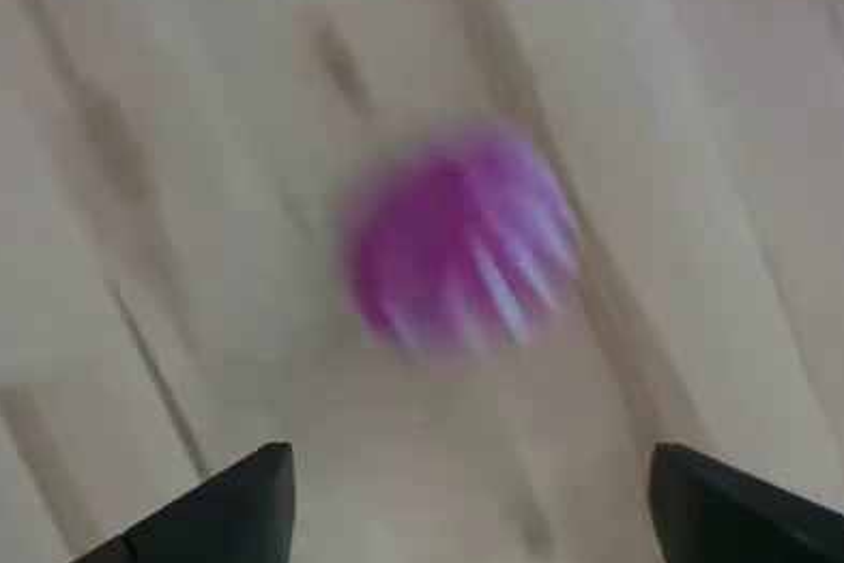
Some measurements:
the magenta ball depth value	190 mm
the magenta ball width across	64 mm
